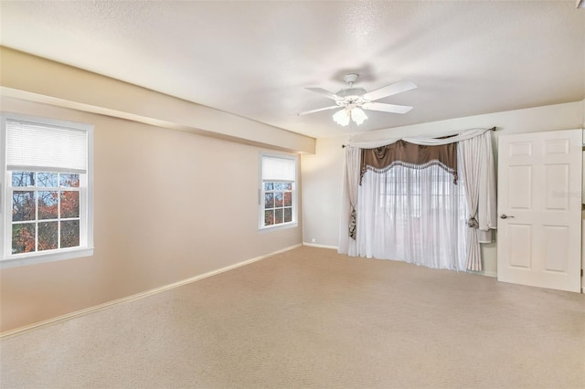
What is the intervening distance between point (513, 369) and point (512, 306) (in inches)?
53.7

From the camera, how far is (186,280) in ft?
13.0

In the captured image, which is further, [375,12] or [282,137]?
[282,137]

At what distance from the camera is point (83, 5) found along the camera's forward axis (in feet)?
5.77

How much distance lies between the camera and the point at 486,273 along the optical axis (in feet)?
13.9

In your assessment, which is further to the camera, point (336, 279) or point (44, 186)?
point (336, 279)

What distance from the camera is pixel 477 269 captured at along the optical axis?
4.21 metres

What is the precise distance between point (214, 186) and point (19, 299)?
2511 millimetres

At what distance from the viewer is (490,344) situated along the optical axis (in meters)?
2.32

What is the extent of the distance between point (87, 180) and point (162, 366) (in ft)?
7.01

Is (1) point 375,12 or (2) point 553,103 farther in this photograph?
(2) point 553,103

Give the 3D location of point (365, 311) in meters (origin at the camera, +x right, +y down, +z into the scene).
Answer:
(0.79, 1.27, 2.98)

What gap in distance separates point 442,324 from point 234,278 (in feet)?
8.89

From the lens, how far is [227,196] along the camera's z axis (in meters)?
4.64

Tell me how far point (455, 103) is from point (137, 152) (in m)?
4.23

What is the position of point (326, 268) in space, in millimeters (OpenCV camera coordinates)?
(578, 1240, 4637)

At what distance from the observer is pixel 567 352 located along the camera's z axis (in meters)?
2.20

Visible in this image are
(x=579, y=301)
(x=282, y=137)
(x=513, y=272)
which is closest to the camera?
(x=579, y=301)

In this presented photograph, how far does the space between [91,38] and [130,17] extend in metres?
0.51

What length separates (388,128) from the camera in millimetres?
5207

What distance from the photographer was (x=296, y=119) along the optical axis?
4.52 meters

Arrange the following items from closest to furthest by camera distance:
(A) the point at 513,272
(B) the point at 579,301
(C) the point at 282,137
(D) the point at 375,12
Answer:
(D) the point at 375,12, (B) the point at 579,301, (A) the point at 513,272, (C) the point at 282,137

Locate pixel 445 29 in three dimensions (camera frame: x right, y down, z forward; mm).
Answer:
(1127, -1214, 2025)
